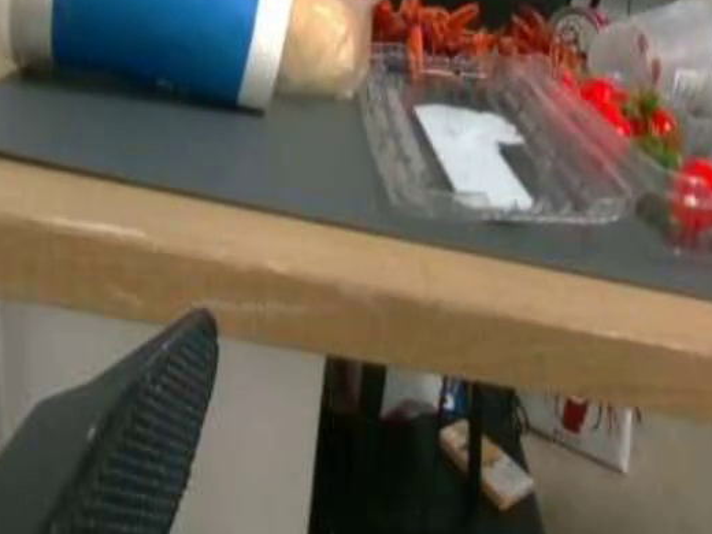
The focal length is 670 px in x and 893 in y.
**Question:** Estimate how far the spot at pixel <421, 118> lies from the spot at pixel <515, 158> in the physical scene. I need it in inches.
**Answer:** It's about 2.3 inches.

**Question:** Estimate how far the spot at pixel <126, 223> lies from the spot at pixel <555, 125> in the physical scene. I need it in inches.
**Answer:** It's about 8.7 inches.

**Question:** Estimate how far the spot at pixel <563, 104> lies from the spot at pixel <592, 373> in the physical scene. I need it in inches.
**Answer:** It's about 6.2 inches.

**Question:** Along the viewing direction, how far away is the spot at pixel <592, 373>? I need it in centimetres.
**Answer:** Somewhere near 22.2 centimetres.

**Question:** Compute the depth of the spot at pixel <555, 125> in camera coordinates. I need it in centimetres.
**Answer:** It's roughly 34.2 centimetres from the lens.

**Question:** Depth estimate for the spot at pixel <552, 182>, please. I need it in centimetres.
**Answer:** It's 30.1 centimetres away.

